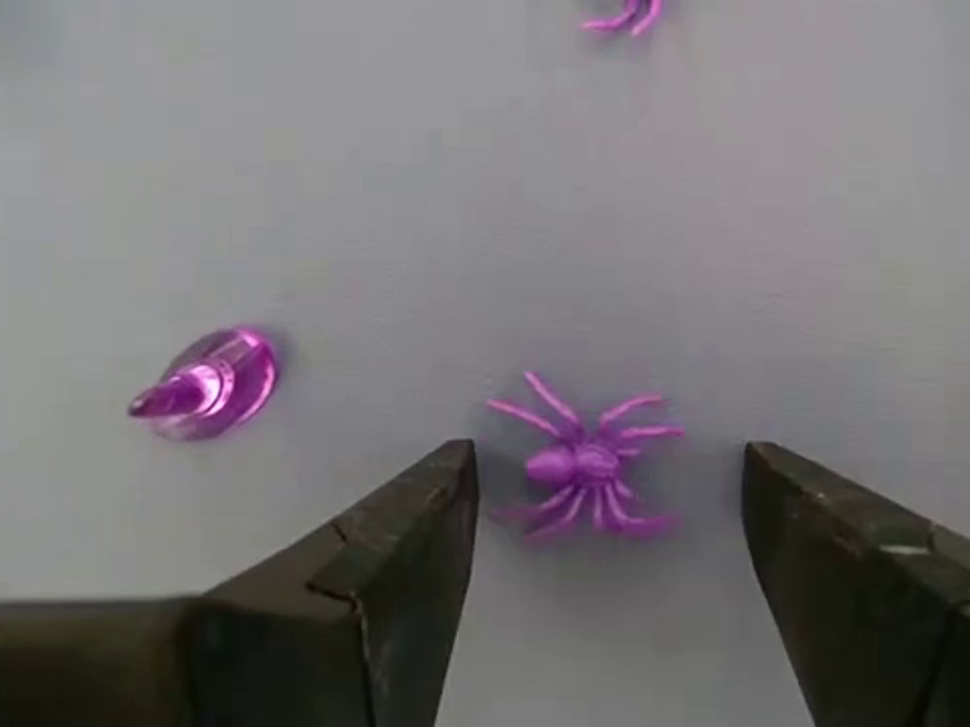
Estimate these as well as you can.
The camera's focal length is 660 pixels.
> Where do I need to move, side to side and up and down, to be pointing at the purple witch hat near <205, 380>? I need it in meters.
Left: 0.064 m, up: 0.017 m
> Q: in the tool frame, how should the end effector translate to align with the purple spider near <580, 463>? I need it in meters.
Left: 0.006 m, up: 0.003 m
